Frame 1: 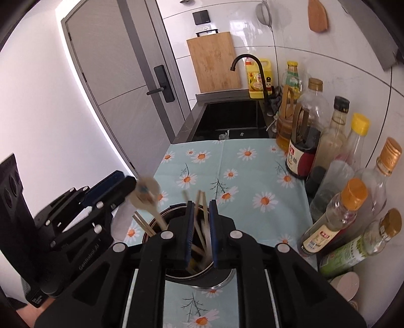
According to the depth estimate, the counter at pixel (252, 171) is 42.3 cm from the camera.
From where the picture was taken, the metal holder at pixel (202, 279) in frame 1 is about 14.4 cm away.
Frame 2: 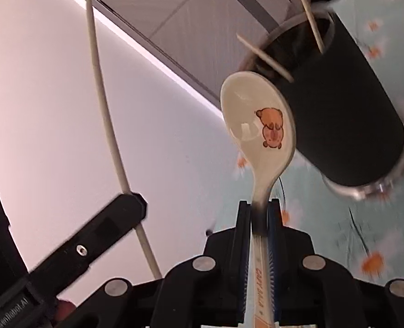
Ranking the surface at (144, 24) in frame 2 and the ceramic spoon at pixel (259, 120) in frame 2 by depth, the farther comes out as the surface at (144, 24) in frame 2.
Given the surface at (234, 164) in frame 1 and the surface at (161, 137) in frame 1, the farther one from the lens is the surface at (161, 137) in frame 1.
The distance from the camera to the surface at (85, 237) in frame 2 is 13.1 cm.
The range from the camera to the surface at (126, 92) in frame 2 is 152.0 cm.
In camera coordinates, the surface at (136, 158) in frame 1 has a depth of 154.3 cm.
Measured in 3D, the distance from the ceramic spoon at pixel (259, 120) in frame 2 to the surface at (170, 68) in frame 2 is 162.3 cm.
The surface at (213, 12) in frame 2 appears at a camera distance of 120.7 cm.
